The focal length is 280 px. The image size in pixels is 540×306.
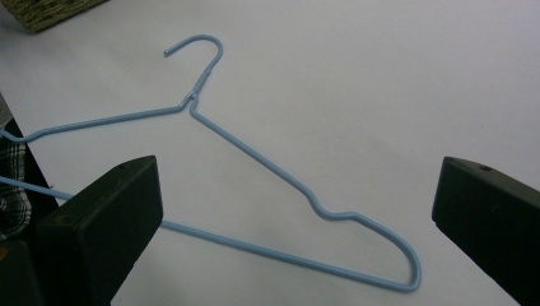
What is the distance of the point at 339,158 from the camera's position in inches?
8.78

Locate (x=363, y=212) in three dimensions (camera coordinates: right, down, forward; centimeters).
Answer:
(6.9, 4.3, 20.1)

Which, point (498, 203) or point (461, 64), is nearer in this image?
point (498, 203)

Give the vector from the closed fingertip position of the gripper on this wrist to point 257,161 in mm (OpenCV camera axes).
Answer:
(-18, 0, 114)

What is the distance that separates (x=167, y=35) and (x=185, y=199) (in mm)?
197

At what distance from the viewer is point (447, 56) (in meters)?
0.270

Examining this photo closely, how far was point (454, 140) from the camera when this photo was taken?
225 mm

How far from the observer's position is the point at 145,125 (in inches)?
9.84

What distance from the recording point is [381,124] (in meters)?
0.237

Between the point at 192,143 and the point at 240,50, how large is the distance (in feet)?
0.383

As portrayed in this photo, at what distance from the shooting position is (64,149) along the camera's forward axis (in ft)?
0.793

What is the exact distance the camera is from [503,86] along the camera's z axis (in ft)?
0.819

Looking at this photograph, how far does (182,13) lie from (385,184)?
0.953ft

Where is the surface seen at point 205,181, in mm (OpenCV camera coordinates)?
(-51, 23, 220)

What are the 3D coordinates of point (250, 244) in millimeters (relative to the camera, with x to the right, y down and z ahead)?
(-14, 64, 195)

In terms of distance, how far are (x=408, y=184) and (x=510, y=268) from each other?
0.486 ft

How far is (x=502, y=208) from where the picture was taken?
0.070 m

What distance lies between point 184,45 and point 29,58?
0.170 meters

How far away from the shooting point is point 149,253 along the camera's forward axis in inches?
7.70

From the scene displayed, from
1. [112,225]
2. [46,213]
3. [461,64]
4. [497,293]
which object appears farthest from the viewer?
[461,64]

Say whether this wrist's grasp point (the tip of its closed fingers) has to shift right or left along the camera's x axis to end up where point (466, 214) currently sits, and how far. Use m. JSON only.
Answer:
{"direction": "right", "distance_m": 0.049}

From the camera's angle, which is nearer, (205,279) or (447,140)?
(205,279)

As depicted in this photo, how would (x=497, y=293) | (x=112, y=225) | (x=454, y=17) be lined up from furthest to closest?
(x=454, y=17), (x=497, y=293), (x=112, y=225)

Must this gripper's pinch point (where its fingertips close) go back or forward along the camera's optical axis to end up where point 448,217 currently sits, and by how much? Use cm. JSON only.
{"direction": "back", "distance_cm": 2.6}

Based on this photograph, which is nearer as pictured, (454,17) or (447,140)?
(447,140)

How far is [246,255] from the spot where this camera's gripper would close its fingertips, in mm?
105

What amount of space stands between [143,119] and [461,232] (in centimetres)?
25.0
